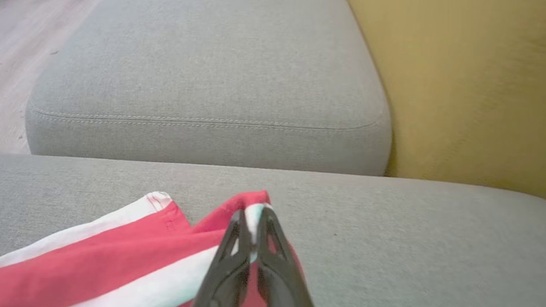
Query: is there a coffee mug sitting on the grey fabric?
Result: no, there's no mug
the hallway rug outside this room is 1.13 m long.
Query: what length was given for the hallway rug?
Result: the hallway rug is given as 1.13 m long.
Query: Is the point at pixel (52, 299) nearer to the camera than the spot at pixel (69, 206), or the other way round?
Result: the point at pixel (52, 299)
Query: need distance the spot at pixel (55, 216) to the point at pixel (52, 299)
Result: approx. 3.5 inches
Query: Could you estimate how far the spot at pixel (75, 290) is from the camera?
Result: approx. 6.3 inches
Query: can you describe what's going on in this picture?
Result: a dark gripper is at the bottom of the view, over a red and white striped cloth that's bunched up at its tip. the cloth lies on a grey upholstered surface, with a grey cushion behind it and something mustard yellow on the right.
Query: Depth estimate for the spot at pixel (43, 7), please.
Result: approx. 54.4 inches
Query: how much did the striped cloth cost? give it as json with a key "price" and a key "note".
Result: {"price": null, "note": "can't tell the price from a photo"}
